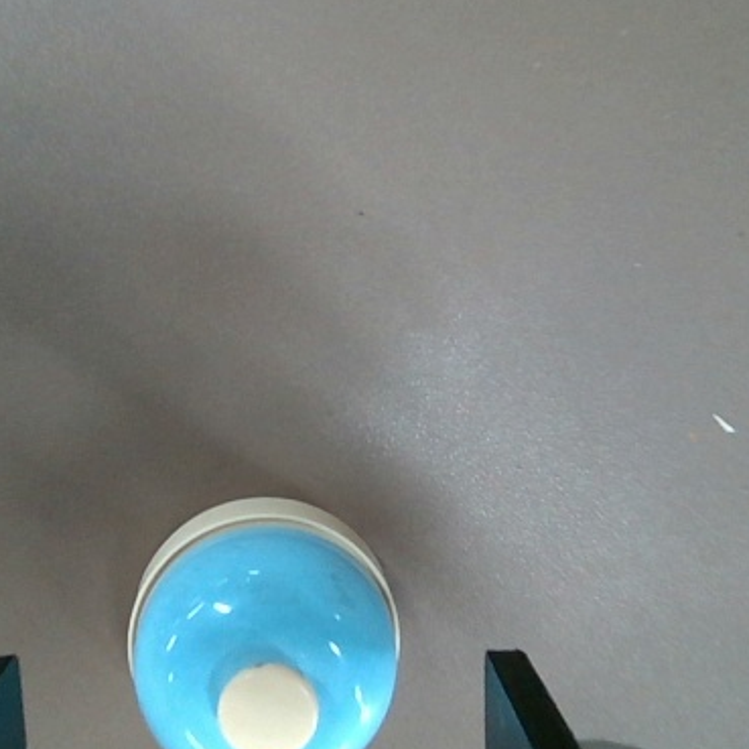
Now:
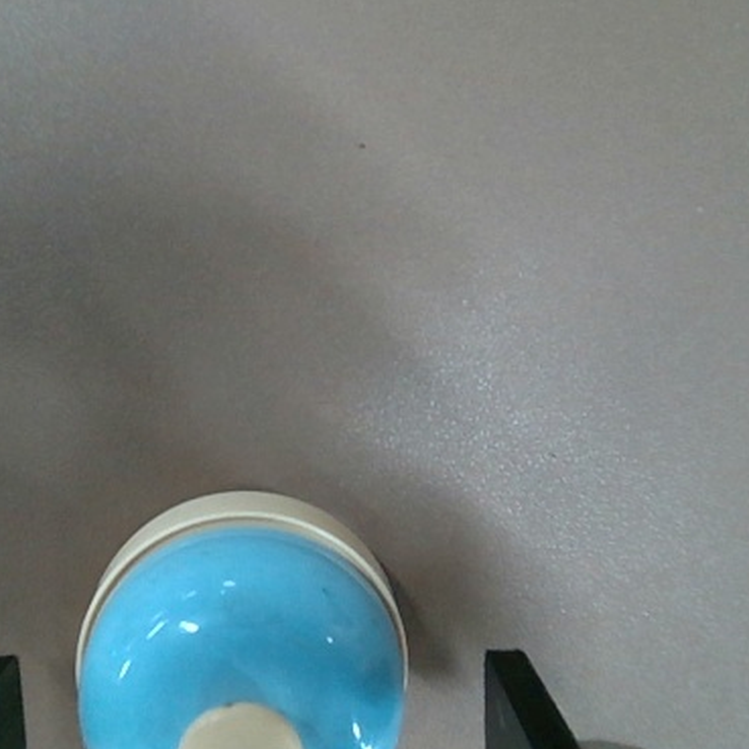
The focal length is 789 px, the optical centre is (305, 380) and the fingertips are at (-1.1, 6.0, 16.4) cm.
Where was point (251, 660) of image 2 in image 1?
[274, 631]
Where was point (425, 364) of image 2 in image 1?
[413, 392]
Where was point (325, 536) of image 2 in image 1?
[329, 532]
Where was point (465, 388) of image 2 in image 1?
[446, 412]
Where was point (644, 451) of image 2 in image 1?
[594, 463]
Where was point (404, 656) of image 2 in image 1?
[396, 630]
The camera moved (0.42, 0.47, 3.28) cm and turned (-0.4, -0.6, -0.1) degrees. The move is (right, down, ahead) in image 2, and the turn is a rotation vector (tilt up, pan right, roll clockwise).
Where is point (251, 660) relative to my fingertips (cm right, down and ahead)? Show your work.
Same point in image 1: (274, 631)
Lens distortion: small
With the camera's turn undone = (274, 631) rotated by (0.4, 0.6, 0.1) degrees = (282, 625)
Parallax in y = 625 - 660 = -35 px
Pixels from centre = 625 - 380 = 245 px
Depth = (focal length × move down - pixels from centre × move ahead) / parallax = (789 × 0.47 - 245 × 3.28) / (-35) = (370.83 - 803.6) / (-35) = -432.77 / (-35) = 12.4 cm
Right of the camera = (x - centre x) × depth / focal length = (251 - 305) × 12.4 / 789 = -0.8 cm
Down from the camera = (y - centre y) × depth / focal length = (660 - 380) × 12.4 / 789 = 4.4 cm
Offset = (right, down, depth) - fingertips = (-0.8, 4.4, 12.4) - (-1.1, 6.0, 16.4) = (0.3, -1.6, -4.0) cm
Would closing now pinch that exact spot? no
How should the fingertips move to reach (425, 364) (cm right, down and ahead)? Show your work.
Same point in image 1: (413, 392)
Lens distortion: small
With the camera's turn undone = (413, 392) rotated by (0.4, 0.6, 0.1) degrees = (421, 387)
Parallax in y = 387 - 364 = 23 px
Pixels from centre = 387 - 380 = 7 px
Depth = (focal length × move down - pixels from centre × move ahead) / parallax = (789 × 0.47 - 7 × 3.28) / 23 = (370.83 - 22.96) / 23 = 347.87 / 23 = 15.1 cm
Right of the camera = (x - centre x) × depth / focal length = (425 - 305) × 15.1 / 789 = 2.3 cm
Down from the camera = (y - centre y) × depth / focal length = (364 - 380) × 15.1 / 789 = -0.3 cm
Offset = (right, down, depth) - fingertips = (2.3, -0.3, 15.1) - (-1.1, 6.0, 16.4) = (3.4, -6.3, -1.3) cm
Would closing now pinch that exact spot? no
